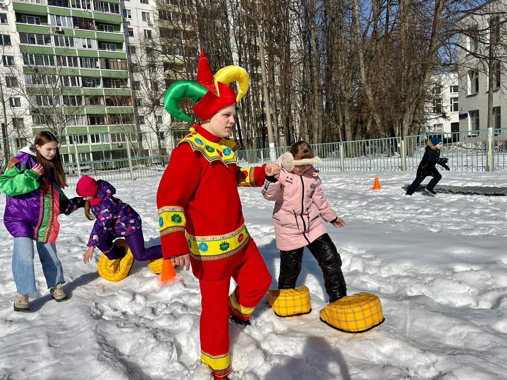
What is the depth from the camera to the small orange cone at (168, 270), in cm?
242.8
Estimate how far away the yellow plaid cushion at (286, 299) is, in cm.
296.3
